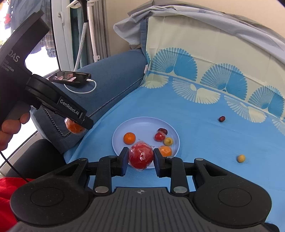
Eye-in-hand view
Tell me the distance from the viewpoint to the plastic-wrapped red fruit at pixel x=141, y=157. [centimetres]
12.2
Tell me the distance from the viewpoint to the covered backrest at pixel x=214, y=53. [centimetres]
54.3
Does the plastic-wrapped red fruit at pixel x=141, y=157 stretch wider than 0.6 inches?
yes
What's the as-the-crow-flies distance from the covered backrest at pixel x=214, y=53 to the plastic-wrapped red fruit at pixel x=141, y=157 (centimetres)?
66.9
